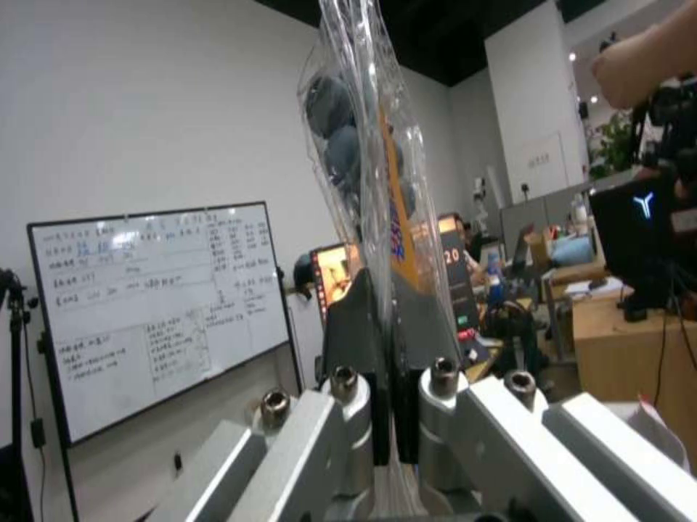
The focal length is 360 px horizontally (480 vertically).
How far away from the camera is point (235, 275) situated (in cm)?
261.0

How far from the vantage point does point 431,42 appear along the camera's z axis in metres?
5.656

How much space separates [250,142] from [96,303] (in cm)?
155.3

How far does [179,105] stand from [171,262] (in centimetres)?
94.7

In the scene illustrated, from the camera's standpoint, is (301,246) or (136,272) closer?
(136,272)

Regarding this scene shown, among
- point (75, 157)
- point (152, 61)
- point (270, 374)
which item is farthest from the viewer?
point (270, 374)

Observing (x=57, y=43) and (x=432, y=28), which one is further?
(x=432, y=28)

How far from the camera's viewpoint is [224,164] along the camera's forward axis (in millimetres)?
2830

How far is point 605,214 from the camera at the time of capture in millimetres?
1189

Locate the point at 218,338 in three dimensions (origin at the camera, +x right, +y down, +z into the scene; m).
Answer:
(-0.895, 0.393, 2.469)

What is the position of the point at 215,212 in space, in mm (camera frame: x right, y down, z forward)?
(-958, -282, 2570)

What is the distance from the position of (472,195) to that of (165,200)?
497.4cm

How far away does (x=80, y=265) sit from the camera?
193.2 centimetres

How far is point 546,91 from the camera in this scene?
16.830 feet

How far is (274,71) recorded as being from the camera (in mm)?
3371

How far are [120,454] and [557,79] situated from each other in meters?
6.072

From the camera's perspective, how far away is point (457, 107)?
609.3cm

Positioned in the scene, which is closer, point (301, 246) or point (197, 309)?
point (197, 309)

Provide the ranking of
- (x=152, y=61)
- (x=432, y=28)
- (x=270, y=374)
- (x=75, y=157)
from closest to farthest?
(x=75, y=157) → (x=152, y=61) → (x=270, y=374) → (x=432, y=28)

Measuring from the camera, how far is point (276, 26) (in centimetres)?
346.7

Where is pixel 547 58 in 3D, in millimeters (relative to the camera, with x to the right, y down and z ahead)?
(2941, -2264, 5107)

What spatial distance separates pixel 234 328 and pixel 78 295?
95.3 cm

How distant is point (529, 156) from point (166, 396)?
5304mm
